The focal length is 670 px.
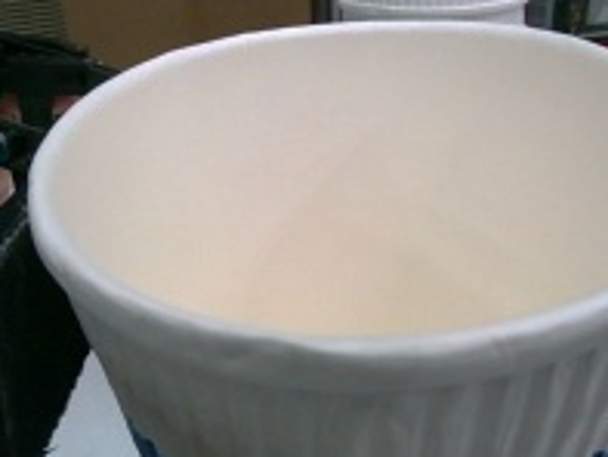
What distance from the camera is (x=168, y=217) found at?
0.10 m

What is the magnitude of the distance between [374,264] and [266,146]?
0.102 feet

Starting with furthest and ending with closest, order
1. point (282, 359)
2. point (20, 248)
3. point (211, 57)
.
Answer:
point (211, 57)
point (20, 248)
point (282, 359)

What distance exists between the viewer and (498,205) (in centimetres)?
10.9

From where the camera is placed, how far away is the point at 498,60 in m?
0.10

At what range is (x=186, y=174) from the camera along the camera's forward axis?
0.332 ft

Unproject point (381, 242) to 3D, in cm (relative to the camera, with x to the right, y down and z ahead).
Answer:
(1.4, 0.2, 12.3)

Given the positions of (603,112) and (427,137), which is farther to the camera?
(427,137)

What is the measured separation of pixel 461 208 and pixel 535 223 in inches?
0.55

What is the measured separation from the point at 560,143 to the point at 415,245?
3.3 cm

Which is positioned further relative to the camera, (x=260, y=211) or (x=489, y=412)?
(x=260, y=211)

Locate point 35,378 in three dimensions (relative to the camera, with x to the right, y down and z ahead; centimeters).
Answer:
(-3.3, 1.8, 8.2)

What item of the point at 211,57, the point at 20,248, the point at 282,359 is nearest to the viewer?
the point at 282,359

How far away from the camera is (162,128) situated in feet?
0.32

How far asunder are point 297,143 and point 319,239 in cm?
1.8

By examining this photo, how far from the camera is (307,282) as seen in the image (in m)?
0.12

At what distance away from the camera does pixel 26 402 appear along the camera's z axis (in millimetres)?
81

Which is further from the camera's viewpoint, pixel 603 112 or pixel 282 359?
pixel 603 112

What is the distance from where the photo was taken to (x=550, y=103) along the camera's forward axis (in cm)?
10.0

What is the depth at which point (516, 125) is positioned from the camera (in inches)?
4.10

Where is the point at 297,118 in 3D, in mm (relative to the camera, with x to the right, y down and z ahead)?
(-1, -18, 112)

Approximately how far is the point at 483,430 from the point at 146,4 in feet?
6.50

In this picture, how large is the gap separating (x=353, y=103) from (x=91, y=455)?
261mm
